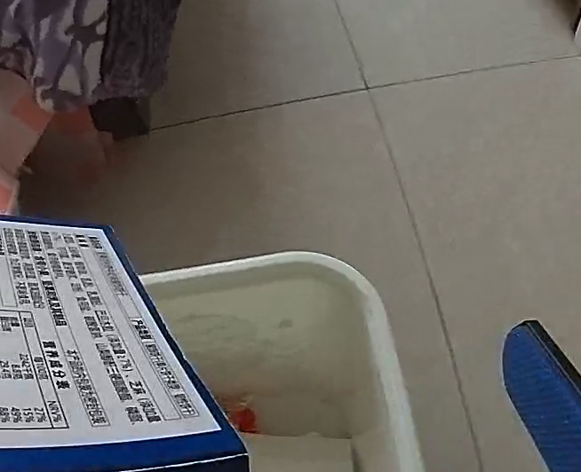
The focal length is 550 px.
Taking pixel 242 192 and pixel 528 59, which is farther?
pixel 528 59

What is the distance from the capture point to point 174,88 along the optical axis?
69.2cm

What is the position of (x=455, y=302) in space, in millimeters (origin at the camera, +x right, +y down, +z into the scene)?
(165, 69, 532)

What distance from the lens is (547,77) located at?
0.651 m

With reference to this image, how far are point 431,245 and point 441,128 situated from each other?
0.514 feet

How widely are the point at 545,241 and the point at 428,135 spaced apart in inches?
7.31

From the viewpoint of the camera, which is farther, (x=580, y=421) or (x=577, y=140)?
(x=577, y=140)

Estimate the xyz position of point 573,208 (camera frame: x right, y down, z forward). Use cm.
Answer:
(32.1, -2.5, 56.5)

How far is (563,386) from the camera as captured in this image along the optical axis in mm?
84

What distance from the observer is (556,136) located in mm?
609

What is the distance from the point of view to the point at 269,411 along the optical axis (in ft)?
1.512

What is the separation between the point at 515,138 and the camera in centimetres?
61.4

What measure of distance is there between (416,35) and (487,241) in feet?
1.037

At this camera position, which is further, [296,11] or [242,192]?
[296,11]

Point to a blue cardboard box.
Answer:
(72, 381)

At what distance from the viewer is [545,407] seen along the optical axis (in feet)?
0.297

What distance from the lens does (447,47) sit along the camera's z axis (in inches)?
27.11

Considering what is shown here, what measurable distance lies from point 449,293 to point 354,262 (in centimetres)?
10.3
